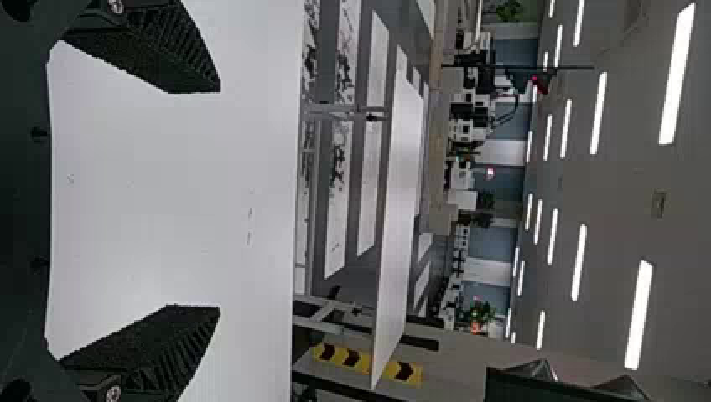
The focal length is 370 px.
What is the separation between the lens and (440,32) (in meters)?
5.99

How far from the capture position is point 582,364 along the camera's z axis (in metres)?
2.62

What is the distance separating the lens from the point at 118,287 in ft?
1.14

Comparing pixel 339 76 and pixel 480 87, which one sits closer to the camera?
pixel 339 76

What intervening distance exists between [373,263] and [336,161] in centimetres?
161.0

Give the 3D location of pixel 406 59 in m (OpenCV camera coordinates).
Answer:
(0.626, -1.723, 4.460)

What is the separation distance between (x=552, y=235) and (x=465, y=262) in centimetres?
323.5

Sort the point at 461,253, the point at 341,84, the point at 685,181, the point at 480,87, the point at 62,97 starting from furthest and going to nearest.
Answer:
the point at 461,253
the point at 480,87
the point at 685,181
the point at 341,84
the point at 62,97

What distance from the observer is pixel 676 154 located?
3.23 meters

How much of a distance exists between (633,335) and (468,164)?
574.5 centimetres

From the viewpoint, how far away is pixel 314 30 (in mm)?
2188

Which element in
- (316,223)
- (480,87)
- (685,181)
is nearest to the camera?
(316,223)

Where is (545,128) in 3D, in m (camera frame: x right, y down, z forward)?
(4.857, -1.825, 9.246)

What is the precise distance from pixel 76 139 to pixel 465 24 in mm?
8435

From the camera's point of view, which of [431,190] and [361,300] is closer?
[361,300]

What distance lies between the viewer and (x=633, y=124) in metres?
4.24

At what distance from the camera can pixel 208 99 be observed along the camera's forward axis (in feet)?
1.42

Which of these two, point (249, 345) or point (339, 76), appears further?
point (339, 76)

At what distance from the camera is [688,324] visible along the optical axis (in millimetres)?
2811

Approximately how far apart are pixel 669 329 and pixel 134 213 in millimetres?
4069

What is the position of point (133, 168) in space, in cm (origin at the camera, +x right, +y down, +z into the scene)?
(-21.5, -3.0, 34.9)

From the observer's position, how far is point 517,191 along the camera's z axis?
393.78 inches

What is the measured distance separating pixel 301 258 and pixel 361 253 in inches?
49.96
